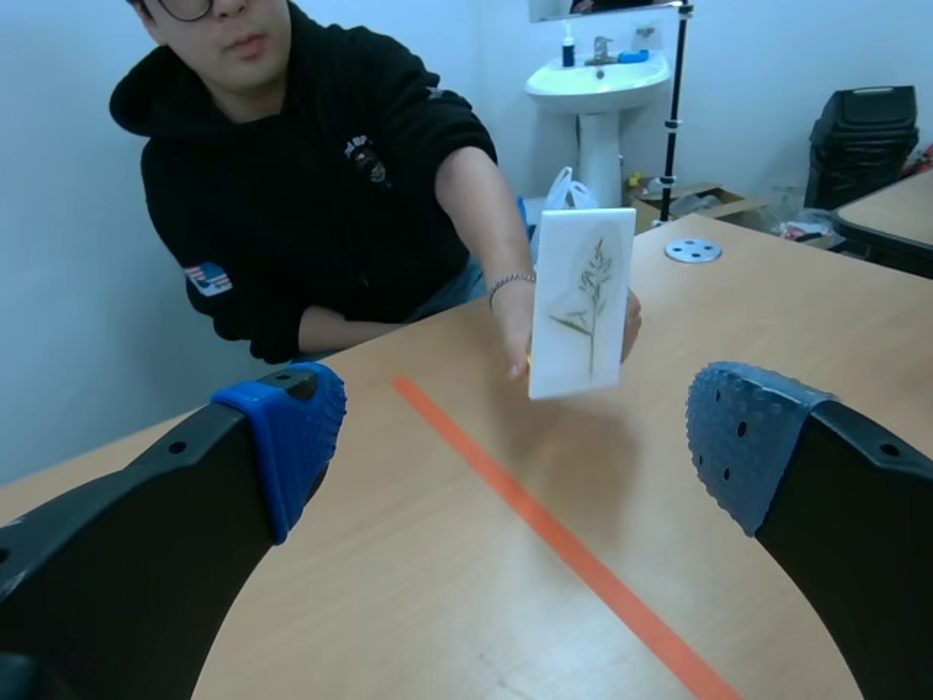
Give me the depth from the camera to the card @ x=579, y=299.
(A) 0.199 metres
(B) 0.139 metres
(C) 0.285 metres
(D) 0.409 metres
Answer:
D
